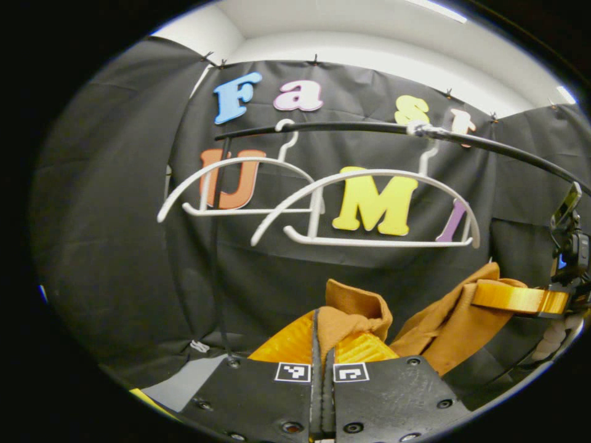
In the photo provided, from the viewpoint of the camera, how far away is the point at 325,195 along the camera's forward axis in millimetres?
739

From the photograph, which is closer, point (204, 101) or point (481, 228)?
point (481, 228)

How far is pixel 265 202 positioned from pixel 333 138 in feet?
1.300

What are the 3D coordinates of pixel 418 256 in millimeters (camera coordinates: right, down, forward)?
(520, 173, 718)

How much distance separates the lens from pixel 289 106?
721 millimetres

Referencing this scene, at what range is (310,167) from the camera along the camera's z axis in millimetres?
745

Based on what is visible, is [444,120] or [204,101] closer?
[444,120]

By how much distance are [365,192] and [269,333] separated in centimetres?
93.2

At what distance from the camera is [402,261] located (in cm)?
73.5

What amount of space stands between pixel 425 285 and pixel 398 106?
952 mm

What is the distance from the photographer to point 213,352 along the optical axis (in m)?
0.933

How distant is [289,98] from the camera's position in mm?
717

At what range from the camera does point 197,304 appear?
2.848ft

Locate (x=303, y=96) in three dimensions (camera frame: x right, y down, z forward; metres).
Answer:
(0.006, -0.623, 0.709)

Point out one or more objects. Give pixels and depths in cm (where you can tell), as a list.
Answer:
- rail [363,127]: 23.4 cm
- garment [455,320]

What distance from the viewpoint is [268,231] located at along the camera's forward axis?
767 mm

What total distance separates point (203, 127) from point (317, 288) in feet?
3.222
